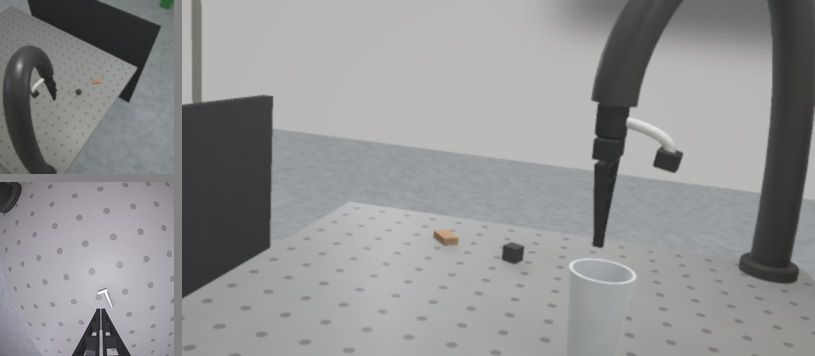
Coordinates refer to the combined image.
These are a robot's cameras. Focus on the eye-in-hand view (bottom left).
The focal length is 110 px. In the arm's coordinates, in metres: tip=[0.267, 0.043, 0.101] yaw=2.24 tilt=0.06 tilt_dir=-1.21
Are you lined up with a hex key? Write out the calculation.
Hex key: pixel (107, 296)
Going straight down, the gripper lands at: (102, 295)
Error right in the image ~ 0.008 m
Error up in the image ~ 0.000 m
Image right, in the arm's axes = (cos(yaw), sin(yaw)) = (cos(2.24), sin(2.24)) = (-0.620, 0.784)
Image up, in the arm's axes = (-sin(yaw), cos(yaw)) = (-0.784, -0.620)
Move = error right * image right + error up * image up = 0.008 * (-0.620, 0.784) + 0.000 * (-0.784, -0.620) = (-0.005, 0.006) m
Target = tip + move = (0.267, 0.043) + (-0.005, 0.006) = (0.262, 0.049) m
Distance to move = sqrt((-0.005)**2 + 0.006**2) = 0.008 m
Lined up (within 0.02 m)? 0.008 < 0.02, so yes
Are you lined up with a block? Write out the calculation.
Block: pixel (90, 352)
Going straight down, the gripper lands at: (102, 295)
Error right in the image ~ -0.026 m
Error up in the image ~ -0.128 m
Image right, in the arm's axes = (cos(yaw), sin(yaw)) = (cos(2.24), sin(2.24)) = (-0.620, 0.784)
Image up, in the arm's axes = (-sin(yaw), cos(yaw)) = (-0.784, -0.620)
Move = error right * image right + error up * image up = -0.026 * (-0.620, 0.784) + (-0.128) * (-0.784, -0.620) = (0.116, 0.059) m
Target = tip + move = (0.267, 0.043) + (0.116, 0.059) = (0.383, 0.102) m
Distance to move = sqrt(0.116**2 + 0.059**2) = 0.130 m
Lined up (within 0.02 m)? 0.130 >= 0.02, so no
